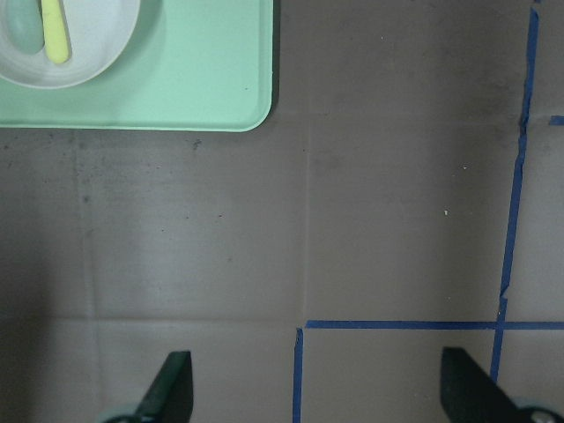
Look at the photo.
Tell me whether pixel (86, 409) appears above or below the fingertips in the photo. below
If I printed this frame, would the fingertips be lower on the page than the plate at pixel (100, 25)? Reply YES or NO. YES
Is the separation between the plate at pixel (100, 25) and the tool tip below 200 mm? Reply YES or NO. NO
